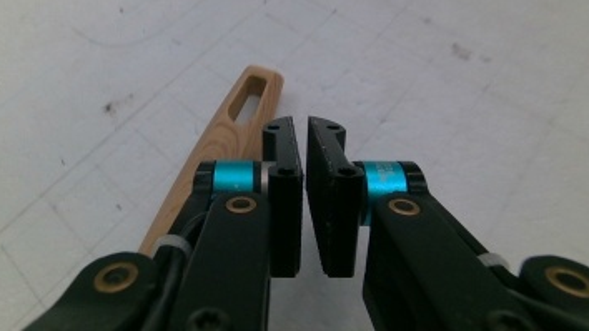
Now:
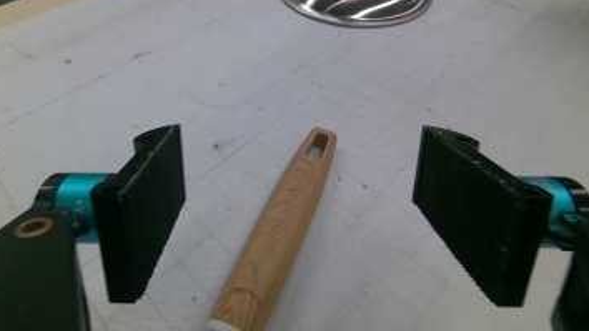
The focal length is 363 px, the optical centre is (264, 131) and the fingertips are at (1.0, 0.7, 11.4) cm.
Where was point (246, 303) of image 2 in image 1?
out of view
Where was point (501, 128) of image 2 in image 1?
[536, 39]
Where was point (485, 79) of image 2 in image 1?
out of view
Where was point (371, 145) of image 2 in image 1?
[338, 84]
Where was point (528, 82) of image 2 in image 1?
out of view
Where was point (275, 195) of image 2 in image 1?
[181, 179]
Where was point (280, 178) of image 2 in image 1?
[190, 154]
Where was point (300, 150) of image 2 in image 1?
[222, 107]
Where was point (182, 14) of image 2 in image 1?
out of view
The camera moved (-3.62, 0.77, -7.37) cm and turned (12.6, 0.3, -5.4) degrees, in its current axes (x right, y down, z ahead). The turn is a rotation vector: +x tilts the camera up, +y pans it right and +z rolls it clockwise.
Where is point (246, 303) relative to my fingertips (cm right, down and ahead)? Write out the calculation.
Match in image 1: out of view, so can't triangulate
Depth by eye ~ 14.0 cm
Right of the camera = (x - centre x) * depth / focal length = (246 - 264) * 14.0 / 363 = -0.7 cm
Down from the camera = (y - centre y) * depth / focal length = (303 - 131) * 14.0 / 363 = 6.6 cm
From the fingertips = (right, down, depth) - fingertips = (-0.7, 6.6, 14.0) - (1.0, 0.7, 11.4) = (-1.7, 5.9, 2.6) cm
Is that point where the fingertips would close? no
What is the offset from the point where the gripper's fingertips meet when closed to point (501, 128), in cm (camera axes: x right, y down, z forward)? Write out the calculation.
Match in image 1: (536, 39)
Lens distortion: small
Without the rotation = (536, 39) rotated by (-12.6, -0.3, 5.4) degrees = (530, 146)
Parallax in x = 530 - 501 = 29 px
Pixels from centre = 530 - 264 = 266 px
Depth = (focal length * move right - pixels from centre * move ahead) / parallax = (363 * (-3.62) - 266 * (-7.37)) / 29 = (-1314.06 - (-1960.42)) / 29 = 646.36 / 29 = 22.3 cm
Right of the camera ~ 14.7 cm
Down from the camera ~ -0.2 cm
From the fingertips = (right, down, depth) - fingertips = (14.7, -0.2, 22.3) - (1.0, 0.7, 11.4) = (13.7, -0.9, 10.9) cm
Is that point where the fingertips would close? no
